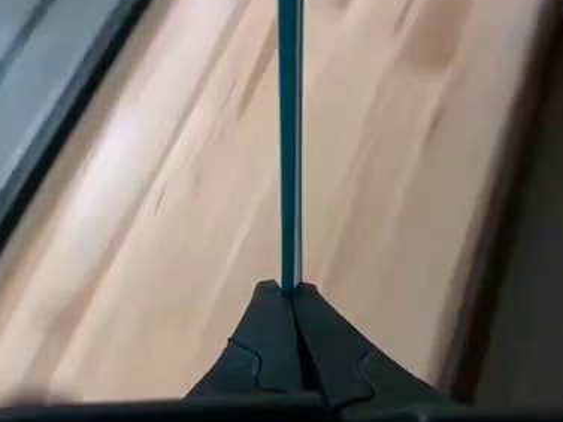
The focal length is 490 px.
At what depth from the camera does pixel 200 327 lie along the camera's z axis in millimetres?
317

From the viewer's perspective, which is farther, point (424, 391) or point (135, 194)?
point (135, 194)

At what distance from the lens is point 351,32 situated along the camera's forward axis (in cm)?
39.3

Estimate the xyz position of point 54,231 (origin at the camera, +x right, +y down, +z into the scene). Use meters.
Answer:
(-0.178, 0.016, 0.369)

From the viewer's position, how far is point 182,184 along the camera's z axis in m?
0.365

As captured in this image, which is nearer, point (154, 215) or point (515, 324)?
point (515, 324)

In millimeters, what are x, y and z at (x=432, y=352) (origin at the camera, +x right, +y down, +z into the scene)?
(88, 83, 284)

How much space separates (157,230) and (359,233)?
0.146 metres

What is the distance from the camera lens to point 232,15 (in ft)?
1.394

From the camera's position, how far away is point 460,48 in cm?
36.7

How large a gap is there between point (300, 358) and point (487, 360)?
0.239m

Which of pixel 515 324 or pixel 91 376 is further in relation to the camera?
pixel 91 376

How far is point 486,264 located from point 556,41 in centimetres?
17.3

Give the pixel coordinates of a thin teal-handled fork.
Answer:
[287,118]

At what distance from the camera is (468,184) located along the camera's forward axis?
0.323 m

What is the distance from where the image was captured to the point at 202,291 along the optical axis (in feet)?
1.072

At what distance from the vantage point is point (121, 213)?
0.364m

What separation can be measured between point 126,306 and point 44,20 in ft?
6.161
